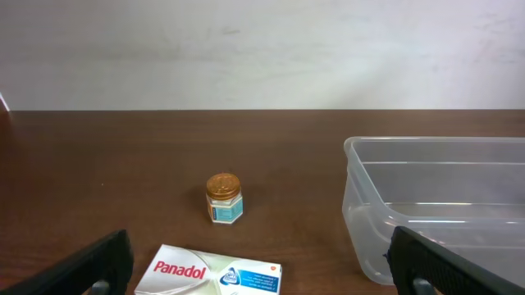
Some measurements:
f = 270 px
(1) Moving the container at pixel (438, 185) which way, left or right, would make it more off-centre in the picture?
Solution: right
(2) If you had to point to where the container at pixel (438, 185) is, would you point left or right of centre?
Solution: right
